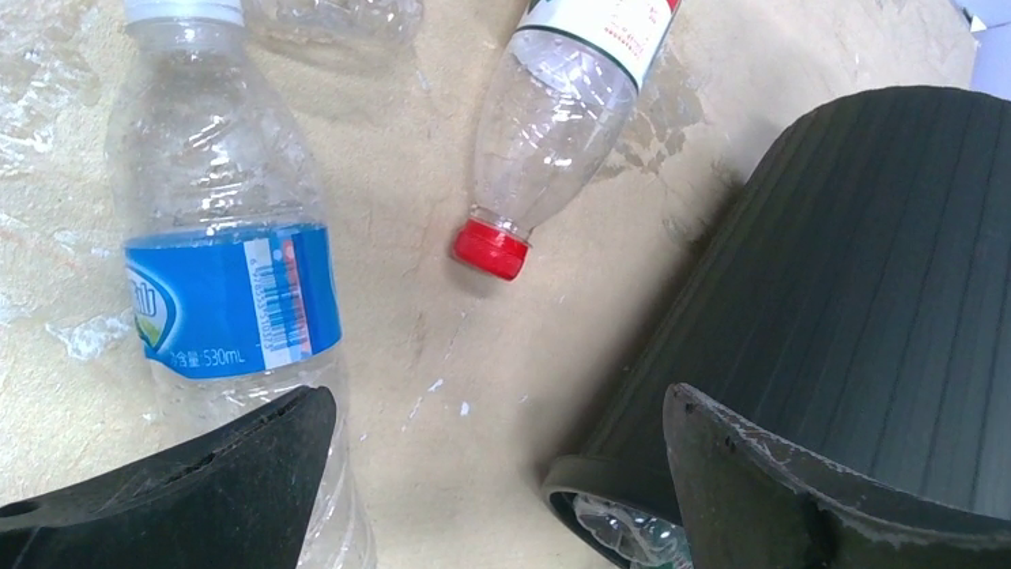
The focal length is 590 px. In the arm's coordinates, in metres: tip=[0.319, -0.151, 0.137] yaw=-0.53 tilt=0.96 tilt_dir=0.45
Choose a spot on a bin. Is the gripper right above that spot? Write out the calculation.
Bin: pixel (893, 308)
Going straight down, the gripper lands at: (334, 340)
Gap right in the picture: about 0.180 m
Gap up in the picture: about 0.014 m
Picture right, in the arm's axes = (cos(yaw), sin(yaw)) = (cos(-0.53), sin(-0.53)) = (0.863, -0.506)
Picture up, in the arm's axes = (-sin(yaw), cos(yaw)) = (0.506, 0.863)
Move = gap right * picture right + gap up * picture up = 0.180 * (0.863, -0.506) + 0.014 * (0.506, 0.863) = (0.162, -0.079) m
New position = tip + move = (0.319, -0.151) + (0.162, -0.079) = (0.481, -0.230) m
Distance to move = sqrt(0.162^2 + (-0.079)^2) = 0.180 m
Lined up (within 0.02 m)? 0.180 >= 0.02, so no
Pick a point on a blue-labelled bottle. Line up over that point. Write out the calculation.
Blue-labelled bottle: pixel (233, 294)
Going straight down, the gripper lands at: (334, 340)
Gap right in the picture: about -0.046 m
Gap up in the picture: about 0.024 m
Picture right, in the arm's axes = (cos(yaw), sin(yaw)) = (cos(-0.53), sin(-0.53)) = (0.863, -0.506)
Picture up, in the arm's axes = (-sin(yaw), cos(yaw)) = (0.506, 0.863)
Move = gap right * picture right + gap up * picture up = -0.046 * (0.863, -0.506) + 0.024 * (0.506, 0.863) = (-0.028, 0.044) m
New position = tip + move = (0.319, -0.151) + (-0.028, 0.044) = (0.291, -0.107) m
Distance to move = sqrt((-0.028)^2 + 0.044^2) = 0.052 m
Already lined up (within 0.02 m)? 0.052 >= 0.02, so no
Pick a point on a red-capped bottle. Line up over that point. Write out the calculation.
Red-capped bottle: pixel (580, 76)
Going straight down, the gripper lands at: (334, 340)
Gap right in the picture: about 0.090 m
Gap up in the picture: about 0.108 m
Picture right, in the arm's axes = (cos(yaw), sin(yaw)) = (cos(-0.53), sin(-0.53)) = (0.863, -0.506)
Picture up, in the arm's axes = (-sin(yaw), cos(yaw)) = (0.506, 0.863)
Move = gap right * picture right + gap up * picture up = 0.090 * (0.863, -0.506) + 0.108 * (0.506, 0.863) = (0.132, 0.048) m
New position = tip + move = (0.319, -0.151) + (0.132, 0.048) = (0.451, -0.103) m
Distance to move = sqrt(0.132^2 + 0.048^2) = 0.140 m
Already lined up (within 0.02 m)? 0.140 >= 0.02, so no
